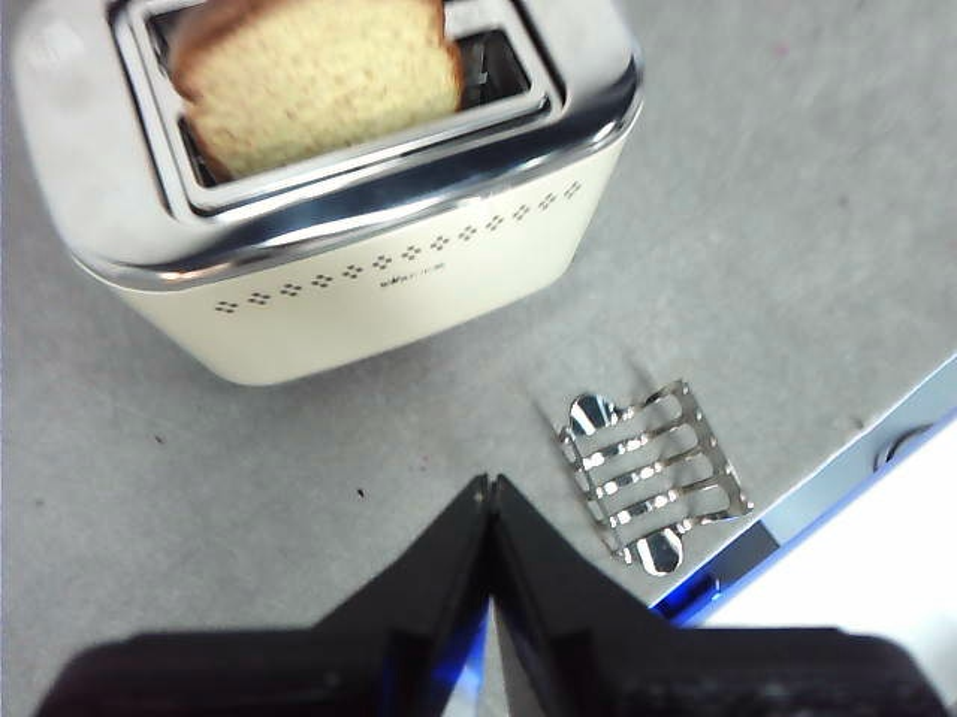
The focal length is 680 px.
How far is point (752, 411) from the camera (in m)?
0.441
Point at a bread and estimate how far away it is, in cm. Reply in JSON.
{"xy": [284, 81], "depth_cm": 25.5}
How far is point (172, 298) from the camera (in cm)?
25.9
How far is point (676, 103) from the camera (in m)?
0.505
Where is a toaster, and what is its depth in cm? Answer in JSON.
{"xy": [331, 260], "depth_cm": 27.3}
